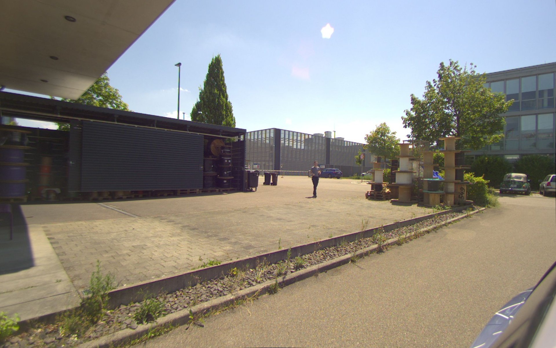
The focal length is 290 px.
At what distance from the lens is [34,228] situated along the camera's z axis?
569cm

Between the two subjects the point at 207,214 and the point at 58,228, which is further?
the point at 207,214

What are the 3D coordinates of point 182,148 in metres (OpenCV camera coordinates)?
(-4.53, -1.07, 14.28)

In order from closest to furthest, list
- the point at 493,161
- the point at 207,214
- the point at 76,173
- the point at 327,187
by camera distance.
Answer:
the point at 207,214, the point at 76,173, the point at 327,187, the point at 493,161

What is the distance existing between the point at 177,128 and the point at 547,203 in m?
19.0

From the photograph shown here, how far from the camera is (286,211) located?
900cm

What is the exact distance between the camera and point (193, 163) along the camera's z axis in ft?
48.0

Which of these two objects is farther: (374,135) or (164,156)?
(374,135)

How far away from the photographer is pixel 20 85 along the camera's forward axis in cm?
1243

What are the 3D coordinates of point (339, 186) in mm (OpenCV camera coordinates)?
(4945, 1165, 21646)

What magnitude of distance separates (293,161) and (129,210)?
51912mm

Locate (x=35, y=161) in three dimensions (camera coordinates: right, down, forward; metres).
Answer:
(-10.70, -0.38, 12.87)

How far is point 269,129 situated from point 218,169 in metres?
40.9

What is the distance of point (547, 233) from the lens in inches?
290

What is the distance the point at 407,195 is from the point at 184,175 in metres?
10.7

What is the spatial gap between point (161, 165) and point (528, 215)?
14.8m

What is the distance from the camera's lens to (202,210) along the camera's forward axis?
29.7 ft

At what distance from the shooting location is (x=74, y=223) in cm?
635

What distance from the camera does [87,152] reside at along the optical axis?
37.8ft

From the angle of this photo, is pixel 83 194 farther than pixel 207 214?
Yes

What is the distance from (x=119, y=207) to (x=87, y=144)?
369cm

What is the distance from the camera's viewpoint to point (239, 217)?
7.95 m

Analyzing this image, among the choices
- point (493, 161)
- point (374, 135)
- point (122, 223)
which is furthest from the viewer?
point (374, 135)
